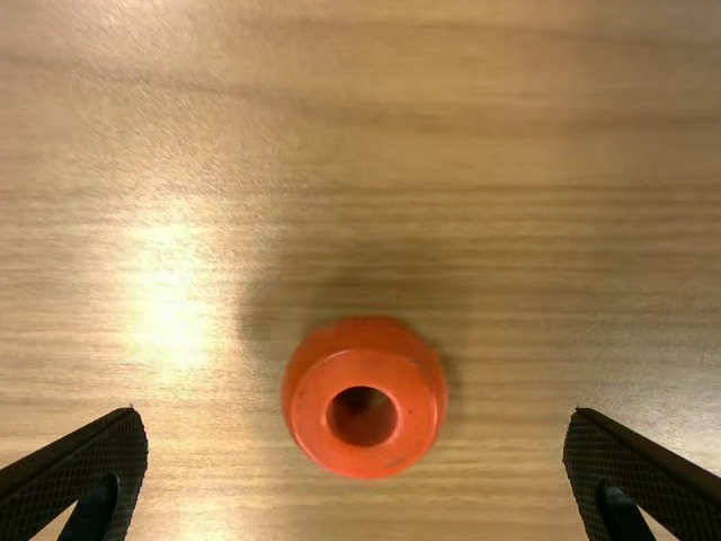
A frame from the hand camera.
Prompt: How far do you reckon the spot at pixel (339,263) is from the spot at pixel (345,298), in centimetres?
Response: About 1.0 cm

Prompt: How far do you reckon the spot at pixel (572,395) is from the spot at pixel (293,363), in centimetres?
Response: About 8.2 cm

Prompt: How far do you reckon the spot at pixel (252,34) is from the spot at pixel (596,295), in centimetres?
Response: About 11.2 cm

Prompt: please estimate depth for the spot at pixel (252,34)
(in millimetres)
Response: About 105 mm

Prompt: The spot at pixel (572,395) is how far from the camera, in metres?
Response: About 0.127 m

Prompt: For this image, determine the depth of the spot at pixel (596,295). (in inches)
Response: About 4.7 in

